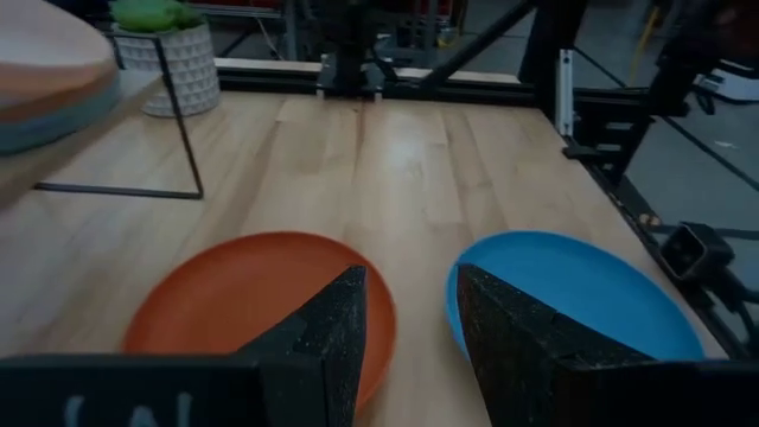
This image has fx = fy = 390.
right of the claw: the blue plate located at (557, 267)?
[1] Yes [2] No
1
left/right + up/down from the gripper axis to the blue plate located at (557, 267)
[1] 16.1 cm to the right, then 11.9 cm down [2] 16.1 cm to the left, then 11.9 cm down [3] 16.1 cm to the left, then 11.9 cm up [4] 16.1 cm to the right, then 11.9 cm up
1
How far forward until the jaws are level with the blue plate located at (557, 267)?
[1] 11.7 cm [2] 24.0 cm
2
